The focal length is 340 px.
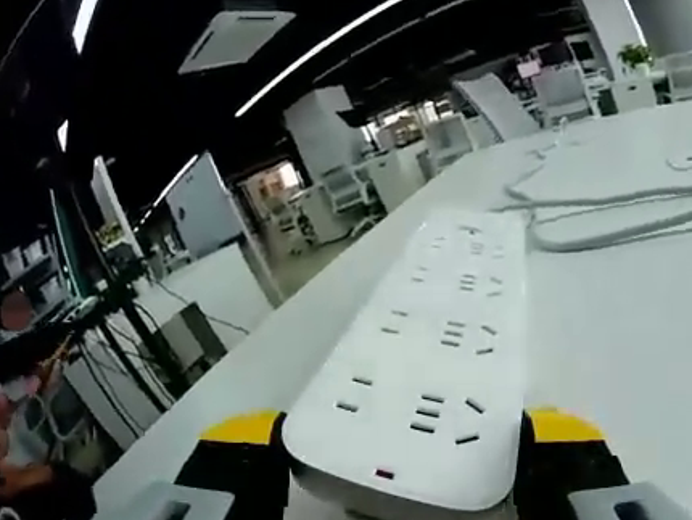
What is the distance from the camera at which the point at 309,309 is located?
0.350 metres

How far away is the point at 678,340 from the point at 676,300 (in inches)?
1.26

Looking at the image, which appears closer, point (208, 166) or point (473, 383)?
point (473, 383)

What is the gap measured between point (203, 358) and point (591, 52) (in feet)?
21.175

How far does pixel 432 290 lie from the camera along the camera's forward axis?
0.515 feet

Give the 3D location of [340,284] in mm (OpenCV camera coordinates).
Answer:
(-7, 27, 380)

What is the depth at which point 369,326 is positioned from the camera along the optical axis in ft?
0.448

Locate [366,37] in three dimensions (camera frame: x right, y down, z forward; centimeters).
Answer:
(17.9, -346.9, 448.4)

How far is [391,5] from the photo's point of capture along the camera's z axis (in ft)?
10.901

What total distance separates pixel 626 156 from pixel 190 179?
8.297 ft

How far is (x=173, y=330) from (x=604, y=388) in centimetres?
190.1

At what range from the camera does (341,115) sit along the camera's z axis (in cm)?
443.7

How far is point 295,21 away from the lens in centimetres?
317.6

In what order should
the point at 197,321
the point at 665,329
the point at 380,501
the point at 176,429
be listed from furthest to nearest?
1. the point at 197,321
2. the point at 176,429
3. the point at 665,329
4. the point at 380,501

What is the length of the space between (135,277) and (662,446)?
3.094 metres

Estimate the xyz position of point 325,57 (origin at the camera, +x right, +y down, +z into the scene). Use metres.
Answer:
(-0.441, -3.259, 4.786)

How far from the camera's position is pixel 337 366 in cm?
11.8

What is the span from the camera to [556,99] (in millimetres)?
2192

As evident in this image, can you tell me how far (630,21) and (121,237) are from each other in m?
6.921

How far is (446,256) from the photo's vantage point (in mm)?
185

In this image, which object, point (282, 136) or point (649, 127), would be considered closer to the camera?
point (649, 127)

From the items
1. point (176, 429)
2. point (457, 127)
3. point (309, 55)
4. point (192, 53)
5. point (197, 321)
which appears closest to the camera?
point (176, 429)

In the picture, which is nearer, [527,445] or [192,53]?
[527,445]
